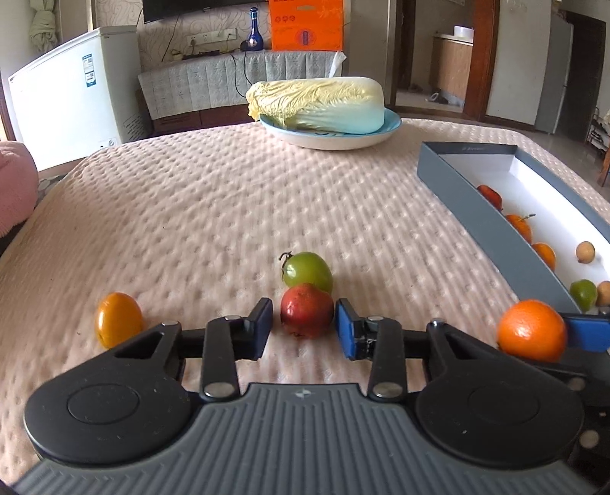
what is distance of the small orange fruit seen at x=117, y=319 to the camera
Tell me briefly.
Close to 0.14 metres.

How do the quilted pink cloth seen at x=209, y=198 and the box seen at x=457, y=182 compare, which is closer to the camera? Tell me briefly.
Looks like the box.

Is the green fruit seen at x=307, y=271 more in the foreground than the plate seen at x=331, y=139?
yes

